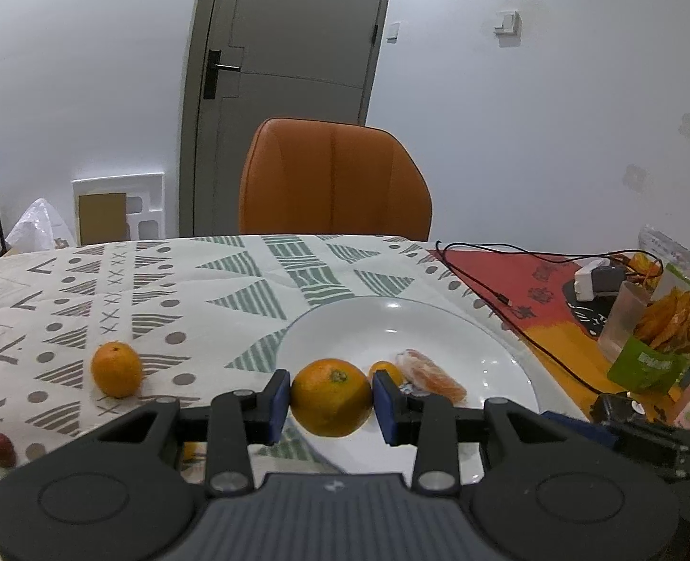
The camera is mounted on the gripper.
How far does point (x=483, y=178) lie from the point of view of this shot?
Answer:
1053mm
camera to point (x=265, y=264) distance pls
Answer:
420mm
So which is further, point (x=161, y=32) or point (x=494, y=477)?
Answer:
point (x=161, y=32)
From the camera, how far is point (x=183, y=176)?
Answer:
1464mm
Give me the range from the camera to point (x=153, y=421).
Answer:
76mm
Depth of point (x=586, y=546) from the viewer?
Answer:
34mm
